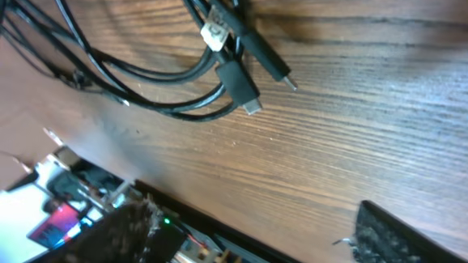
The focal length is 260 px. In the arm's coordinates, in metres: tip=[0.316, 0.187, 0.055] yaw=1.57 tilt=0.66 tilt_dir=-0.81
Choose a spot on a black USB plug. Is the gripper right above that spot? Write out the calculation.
Black USB plug: pixel (232, 74)
Where the gripper would land: (319, 102)
Error right in the image ≈ -0.037 m
Error up in the image ≈ 0.017 m
Image right, in the arm's axes = (cos(yaw), sin(yaw)) = (cos(1.57), sin(1.57)) = (0.001, 1.000)
Image up, in the arm's axes = (-sin(yaw), cos(yaw)) = (-1.000, 0.001)
Move = error right * image right + error up * image up = -0.037 * (0.001, 1.000) + 0.017 * (-1.000, 0.001) = (-0.017, -0.037) m
Goal = tip + move = (0.316, 0.187) + (-0.017, -0.037) = (0.299, 0.150) m
Distance to move = sqrt((-0.017)^2 + (-0.037)^2) = 0.041 m
Lined up (within 0.02 m)? 0.041 >= 0.02, so no
